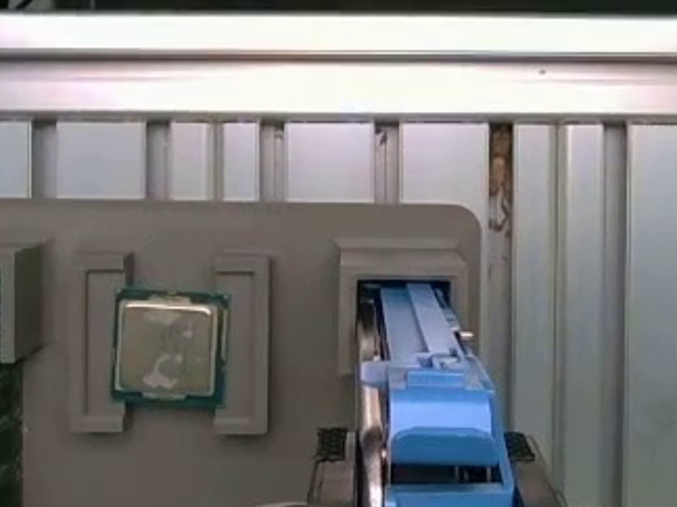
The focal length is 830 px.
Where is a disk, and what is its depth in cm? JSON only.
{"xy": [414, 330], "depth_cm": 19.1}
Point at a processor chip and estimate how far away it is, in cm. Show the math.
Position in the image: (168, 347)
Edge pixels: (114, 346), (225, 352)
Apparent size = sqrt((225 - 114)^2 + (352 - 346)^2) = 111 px
Actual size: about 3.6 cm
Depth = focal length * actual size / apparent size = 830 * 3.6 / 111 = 26.9 cm
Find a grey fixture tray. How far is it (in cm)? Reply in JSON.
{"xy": [281, 240], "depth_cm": 27.9}
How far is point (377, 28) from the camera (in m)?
0.29
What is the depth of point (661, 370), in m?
0.29
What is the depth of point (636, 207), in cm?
29.2
